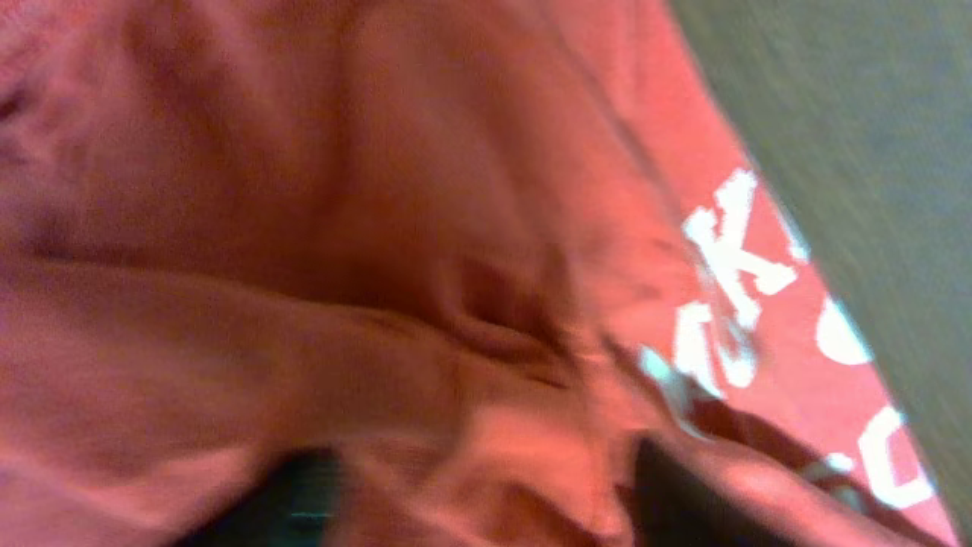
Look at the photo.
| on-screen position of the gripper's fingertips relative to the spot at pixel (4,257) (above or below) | Below. |
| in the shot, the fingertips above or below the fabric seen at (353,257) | Below. |
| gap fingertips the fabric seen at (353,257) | 5.4 cm. |
